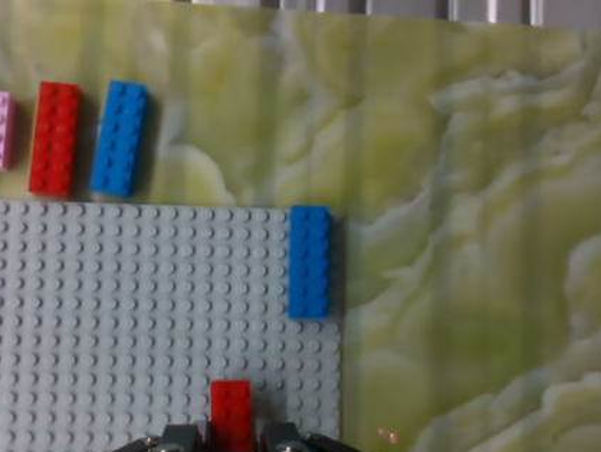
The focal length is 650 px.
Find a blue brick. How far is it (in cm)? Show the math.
Pixel: (311, 218)
Edges: (308, 317), (310, 206)
Span in the image = sqrt((310 - 308)**2 + (317 - 206)**2) = 111 px
Actual span ~ 4.7 cm
Depth = focal length * actual span / span in the image = 650 * 4.7 / 111 = 27.5 cm
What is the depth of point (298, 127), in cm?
28.9
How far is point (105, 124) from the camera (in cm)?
27.4
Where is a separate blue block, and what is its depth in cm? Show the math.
Pixel: (128, 95)
Edges: (110, 193), (130, 84)
Span in the image = sqrt((130 - 110)**2 + (193 - 84)**2) = 111 px
Actual span ~ 4.7 cm
Depth = focal length * actual span / span in the image = 650 * 4.7 / 111 = 27.5 cm
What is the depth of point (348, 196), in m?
0.287
